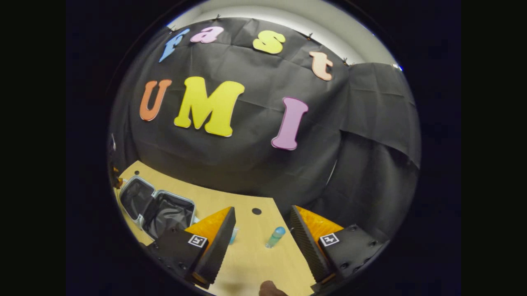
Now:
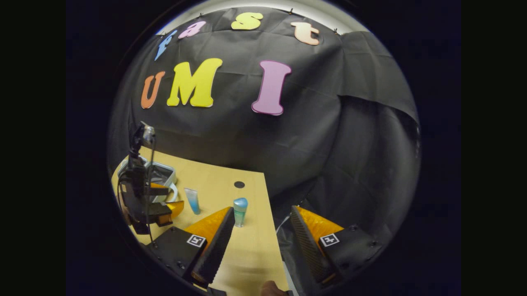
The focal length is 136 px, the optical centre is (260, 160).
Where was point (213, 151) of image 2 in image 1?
[226, 180]
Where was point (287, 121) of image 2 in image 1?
[297, 154]
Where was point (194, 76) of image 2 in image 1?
[211, 98]
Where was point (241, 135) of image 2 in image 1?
[256, 166]
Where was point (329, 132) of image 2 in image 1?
[329, 162]
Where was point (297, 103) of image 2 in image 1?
[307, 138]
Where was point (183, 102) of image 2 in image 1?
[196, 126]
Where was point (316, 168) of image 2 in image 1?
[316, 192]
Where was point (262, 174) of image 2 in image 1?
[271, 199]
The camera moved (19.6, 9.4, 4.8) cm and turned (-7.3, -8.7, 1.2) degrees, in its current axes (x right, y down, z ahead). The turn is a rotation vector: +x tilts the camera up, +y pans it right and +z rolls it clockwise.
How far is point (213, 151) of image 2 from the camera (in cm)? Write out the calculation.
Same point in image 1: (226, 180)
Lens distortion: small
Corrected for the turn = (226, 180) rotated by (7.3, 8.7, -1.2) degrees = (248, 163)
Disparity in x = 248 − 213 = 35 px
Pixels from centre = 248 − 260 = -12 px
Depth = (focal length × move right − pixels from centre × move ahead) / disparity = (136 × 19.6 − (-12) × 4.8) / 35 = (2665.6 − (-57.6)) / 35 = 2723.2 / 35 = 77.8 cm
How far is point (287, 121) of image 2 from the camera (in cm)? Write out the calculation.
Same point in image 1: (297, 154)
Lens distortion: too large to triangulate
Depth by eye ≈ 70.5 cm
